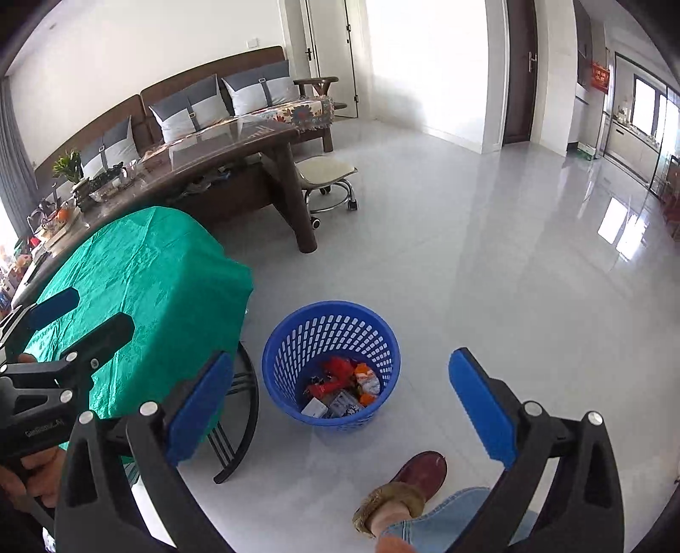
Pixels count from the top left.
What's the depth to the green cloth at 140,289? Measure in centimetres. Answer in a sentence.
Answer: It's 31.9 cm away.
Who's farther from the camera here, point 209,411 or point 445,298? Tell me briefly.
Answer: Probably point 445,298.
Checking: how far is point 248,357 from my camera right now? Measure in centimetres. Answer in a sentence.
Answer: I'd say 73.1 cm.
